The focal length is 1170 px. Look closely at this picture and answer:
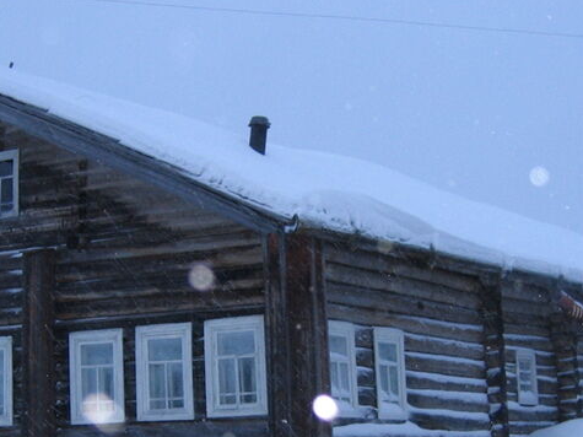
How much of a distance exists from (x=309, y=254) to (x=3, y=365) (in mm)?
5195

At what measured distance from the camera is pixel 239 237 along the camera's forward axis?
46.3ft

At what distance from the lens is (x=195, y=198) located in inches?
537

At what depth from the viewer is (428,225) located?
15.0m

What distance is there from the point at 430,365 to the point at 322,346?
343cm

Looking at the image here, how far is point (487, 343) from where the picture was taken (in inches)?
706

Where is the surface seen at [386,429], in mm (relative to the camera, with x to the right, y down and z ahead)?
(1231, 2733, 15006)

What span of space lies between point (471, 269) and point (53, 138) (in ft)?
19.7

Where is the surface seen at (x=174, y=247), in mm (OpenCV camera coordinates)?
(-1456, 362, 14587)

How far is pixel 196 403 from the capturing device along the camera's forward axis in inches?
562

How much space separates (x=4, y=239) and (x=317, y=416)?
5.60 m

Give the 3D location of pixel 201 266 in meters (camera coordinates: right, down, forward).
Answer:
(-1.11, 0.60, 14.40)

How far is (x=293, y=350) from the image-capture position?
13248 millimetres

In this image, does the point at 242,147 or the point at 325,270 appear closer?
the point at 325,270

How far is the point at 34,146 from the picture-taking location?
15987mm

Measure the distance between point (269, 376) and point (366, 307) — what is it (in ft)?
7.36

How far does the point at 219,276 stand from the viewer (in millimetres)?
14269

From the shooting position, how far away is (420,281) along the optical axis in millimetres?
16397

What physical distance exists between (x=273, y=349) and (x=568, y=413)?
875 centimetres
